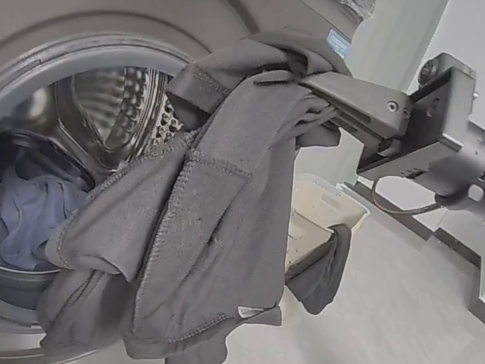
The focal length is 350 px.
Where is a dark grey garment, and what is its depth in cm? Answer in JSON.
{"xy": [314, 284], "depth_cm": 81.7}
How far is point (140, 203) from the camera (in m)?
0.200
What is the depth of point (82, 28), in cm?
21.6
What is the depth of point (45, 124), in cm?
50.9
